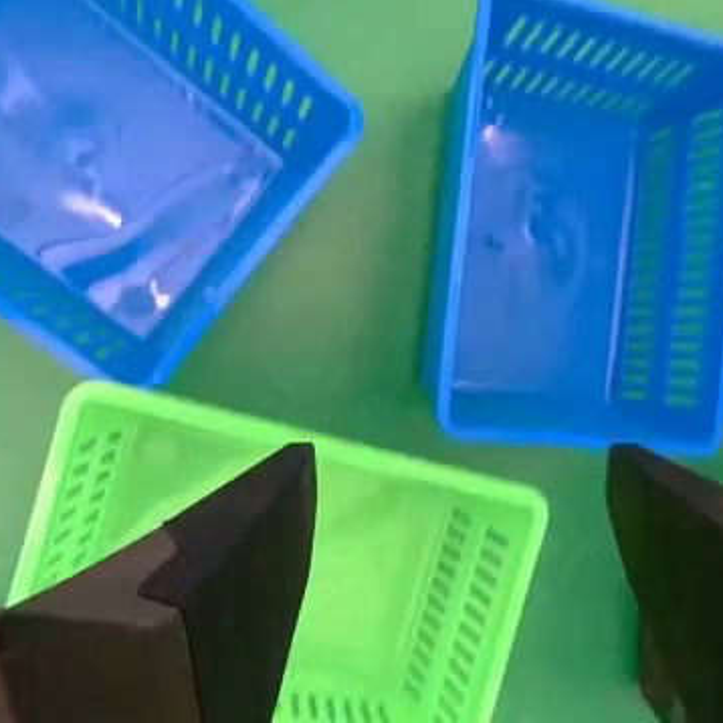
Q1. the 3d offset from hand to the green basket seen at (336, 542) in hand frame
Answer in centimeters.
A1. 3.6 centimeters to the left, then 9.7 centimeters down, then 12.0 centimeters forward

